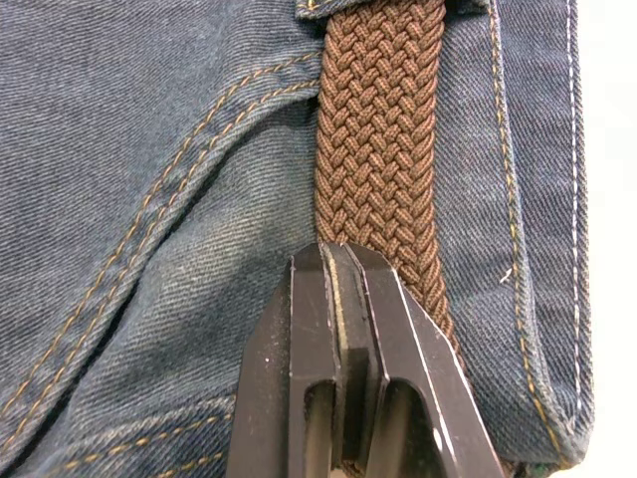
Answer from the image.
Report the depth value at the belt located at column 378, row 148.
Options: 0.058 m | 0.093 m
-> 0.093 m
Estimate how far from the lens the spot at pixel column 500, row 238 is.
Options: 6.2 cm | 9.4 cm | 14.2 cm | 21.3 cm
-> 9.4 cm
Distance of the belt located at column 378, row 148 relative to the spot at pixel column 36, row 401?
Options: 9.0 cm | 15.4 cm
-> 9.0 cm
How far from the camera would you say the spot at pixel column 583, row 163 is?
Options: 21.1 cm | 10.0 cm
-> 10.0 cm
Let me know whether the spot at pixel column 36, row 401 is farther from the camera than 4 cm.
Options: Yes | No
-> Yes
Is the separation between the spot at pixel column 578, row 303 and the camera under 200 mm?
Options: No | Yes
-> Yes
